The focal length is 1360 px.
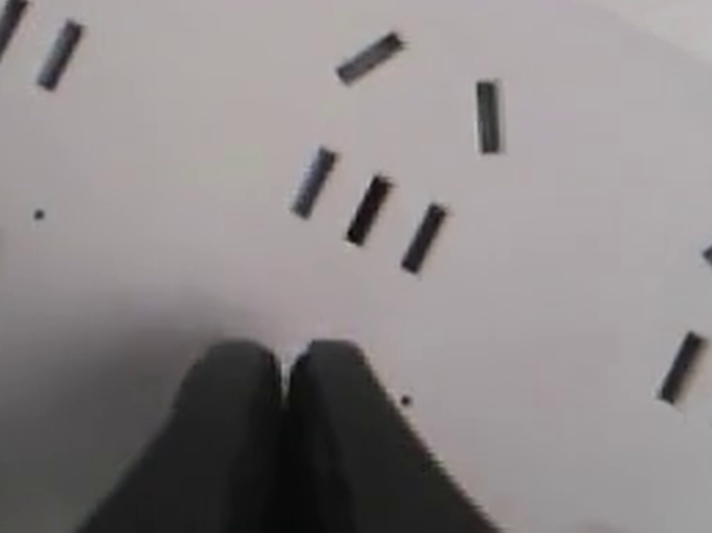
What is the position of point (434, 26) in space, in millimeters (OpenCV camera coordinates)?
(8, -26, 144)

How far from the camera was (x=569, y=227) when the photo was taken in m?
0.145

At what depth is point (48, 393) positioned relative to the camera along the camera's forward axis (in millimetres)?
143

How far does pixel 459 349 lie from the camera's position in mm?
144

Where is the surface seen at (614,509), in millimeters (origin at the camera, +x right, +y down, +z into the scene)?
(26, 25, 146)

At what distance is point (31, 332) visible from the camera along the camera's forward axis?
5.60 inches

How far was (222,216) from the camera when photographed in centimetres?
14.3

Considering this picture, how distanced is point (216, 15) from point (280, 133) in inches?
0.57

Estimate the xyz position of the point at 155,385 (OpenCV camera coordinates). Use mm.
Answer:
(-21, 12, 143)

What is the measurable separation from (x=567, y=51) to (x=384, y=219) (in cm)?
2.7

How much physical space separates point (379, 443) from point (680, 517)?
0.059 m

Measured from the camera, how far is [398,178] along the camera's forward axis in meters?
0.144

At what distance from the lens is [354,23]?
0.143 meters

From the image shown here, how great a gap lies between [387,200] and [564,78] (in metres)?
0.023

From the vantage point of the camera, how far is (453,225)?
0.144 meters

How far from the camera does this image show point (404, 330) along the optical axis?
0.472 ft

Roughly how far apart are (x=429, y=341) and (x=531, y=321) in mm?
11

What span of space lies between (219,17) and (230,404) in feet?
0.177
